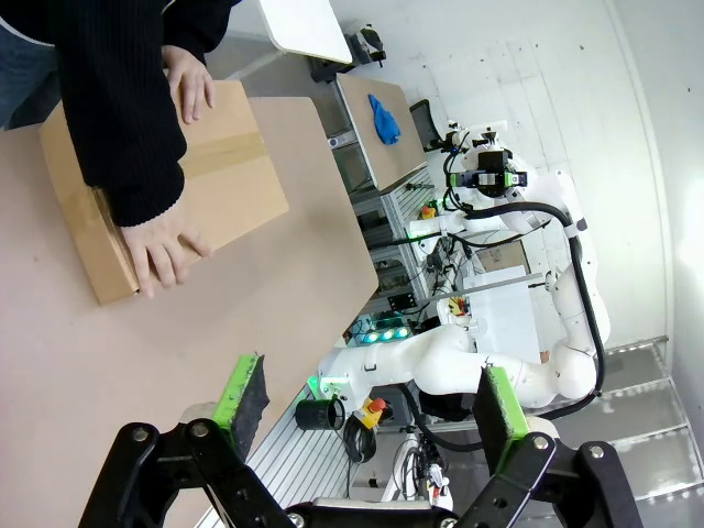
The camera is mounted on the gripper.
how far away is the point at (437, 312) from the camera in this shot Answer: 200.3 centimetres
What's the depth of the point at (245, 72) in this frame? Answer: 135.6 centimetres
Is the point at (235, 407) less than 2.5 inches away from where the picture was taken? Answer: no
